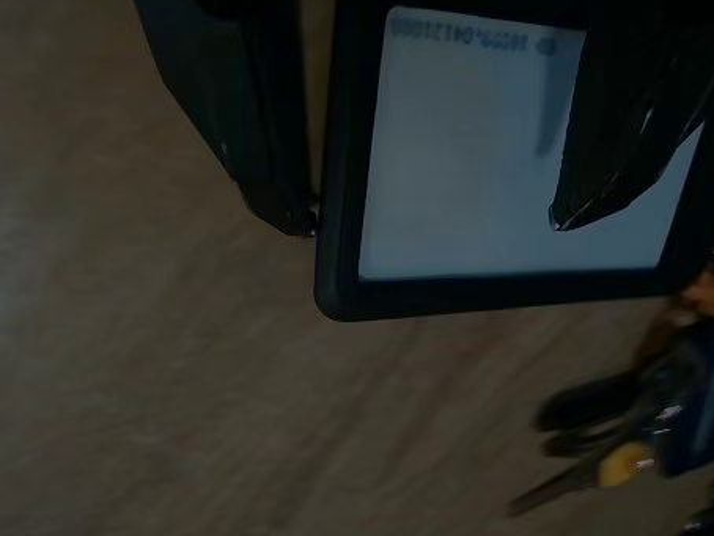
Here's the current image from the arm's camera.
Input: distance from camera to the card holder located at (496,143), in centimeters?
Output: 12.4
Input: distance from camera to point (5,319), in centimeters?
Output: 10.9
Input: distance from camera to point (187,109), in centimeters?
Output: 7.9
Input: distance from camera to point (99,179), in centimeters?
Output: 10.4
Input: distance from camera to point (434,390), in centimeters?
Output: 15.7
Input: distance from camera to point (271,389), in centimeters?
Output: 13.7
